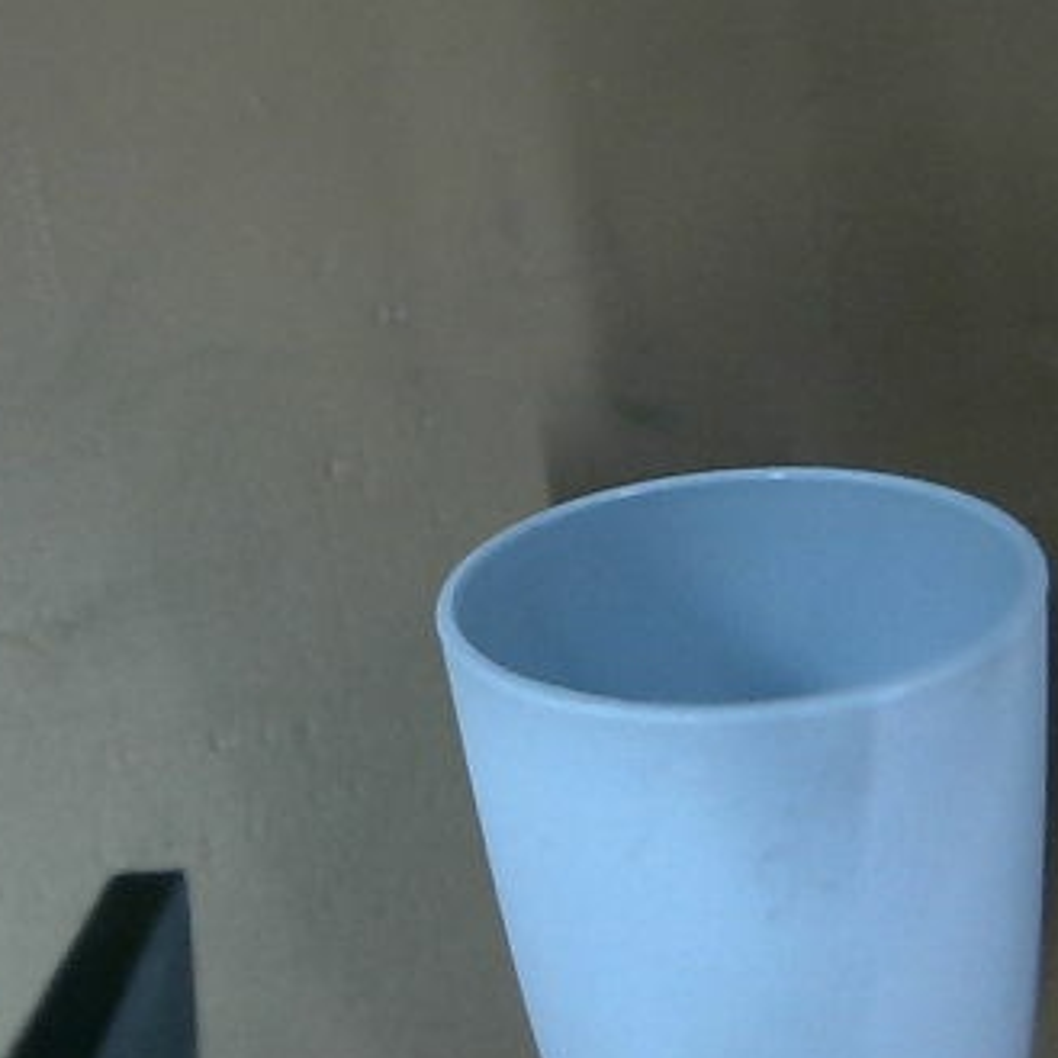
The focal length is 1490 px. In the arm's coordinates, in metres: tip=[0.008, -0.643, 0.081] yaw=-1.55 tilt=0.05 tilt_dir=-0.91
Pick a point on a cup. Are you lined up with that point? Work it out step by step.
Cup: pixel (760, 805)
Where the gripper would land: (624, 852)
Offset right in the image ≈ 0.014 m
Offset up in the image ≈ 0.008 m
Image right, in the arm's axes = (cos(yaw), sin(yaw)) = (cos(-1.55), sin(-1.55)) = (0.021, -1.000)
Image up, in the arm's axes = (-sin(yaw), cos(yaw)) = (1.000, 0.021)
Move = offset right × image right + offset up × image up = 0.014 × (0.021, -1.000) + 0.008 × (1.000, 0.021) = (0.008, -0.014) m
Target = tip + move = (0.008, -0.643) + (0.008, -0.014) = (0.016, -0.657) m
Length of the move = √(0.008² + (-0.014)²) = 0.016 m
Lined up (within 0.02 m)? 0.016 < 0.02, so yes
